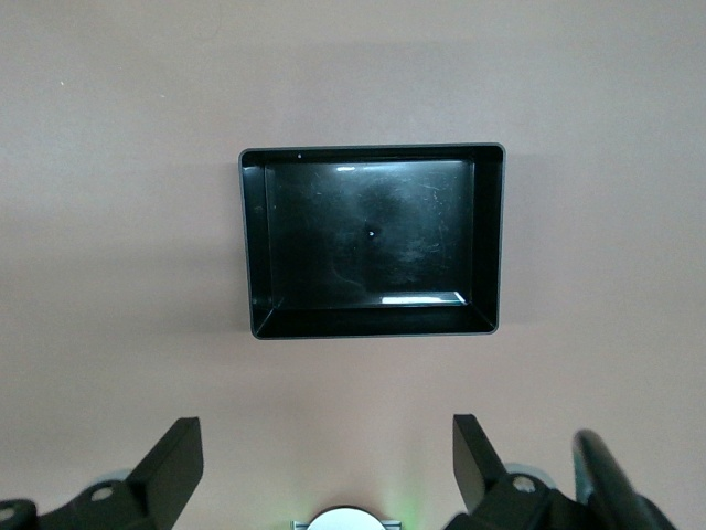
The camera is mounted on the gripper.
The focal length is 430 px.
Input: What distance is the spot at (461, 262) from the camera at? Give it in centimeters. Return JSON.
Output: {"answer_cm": 63.9}
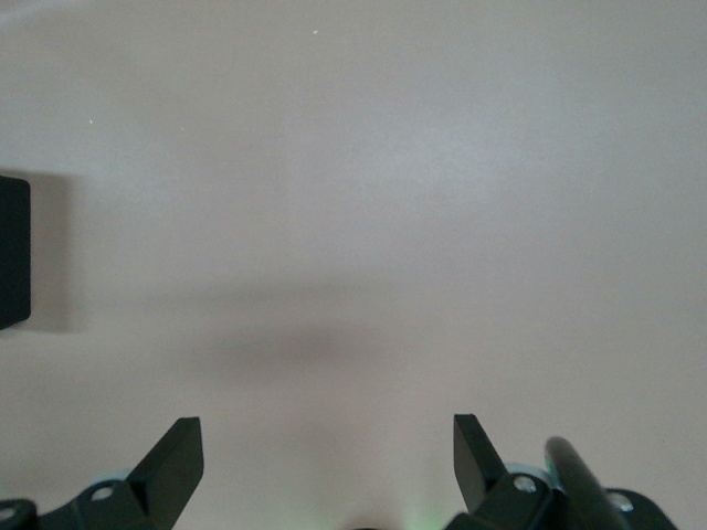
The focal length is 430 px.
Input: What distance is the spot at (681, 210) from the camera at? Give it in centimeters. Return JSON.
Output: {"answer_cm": 61.7}
